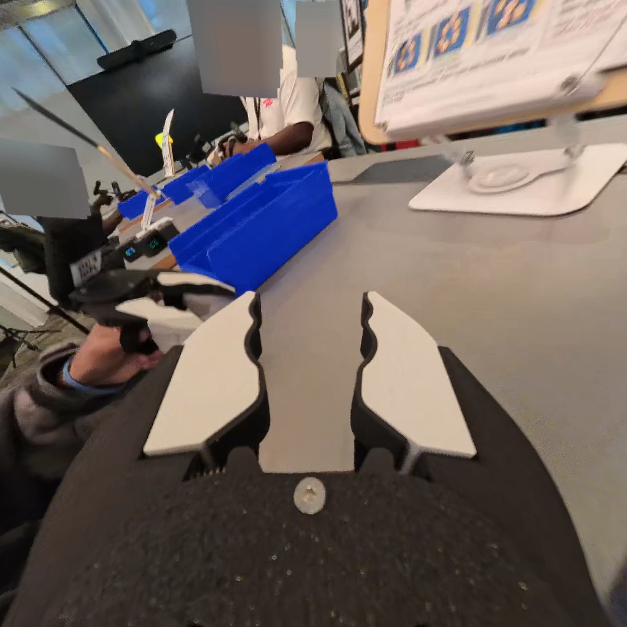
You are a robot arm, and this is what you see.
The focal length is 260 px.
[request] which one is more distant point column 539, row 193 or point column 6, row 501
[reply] Point column 539, row 193, by depth.
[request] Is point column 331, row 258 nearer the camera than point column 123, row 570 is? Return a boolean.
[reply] false
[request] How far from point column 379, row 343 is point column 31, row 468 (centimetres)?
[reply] About 42.7 cm apart.
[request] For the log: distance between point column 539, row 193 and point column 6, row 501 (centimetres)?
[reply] Just about 69.7 cm.
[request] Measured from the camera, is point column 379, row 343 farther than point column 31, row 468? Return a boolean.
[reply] false
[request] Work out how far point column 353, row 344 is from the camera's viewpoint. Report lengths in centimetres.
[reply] The depth is 28.2 cm.
